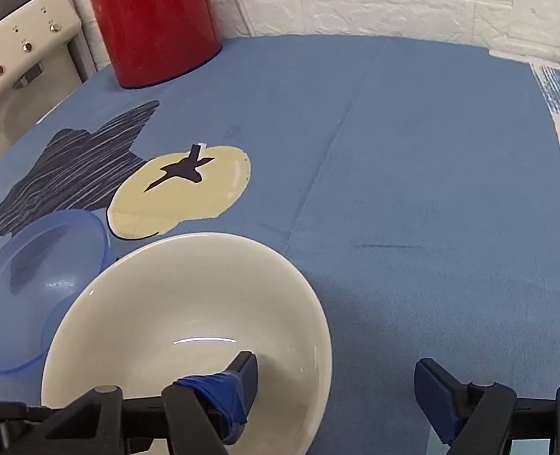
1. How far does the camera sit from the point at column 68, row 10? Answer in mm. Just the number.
507
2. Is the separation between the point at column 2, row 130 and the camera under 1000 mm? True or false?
true
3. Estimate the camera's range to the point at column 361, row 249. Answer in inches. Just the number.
8.3
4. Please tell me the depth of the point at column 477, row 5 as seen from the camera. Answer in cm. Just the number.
34.8
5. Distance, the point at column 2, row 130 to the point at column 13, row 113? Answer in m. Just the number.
0.032
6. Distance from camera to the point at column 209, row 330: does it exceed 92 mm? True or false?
true
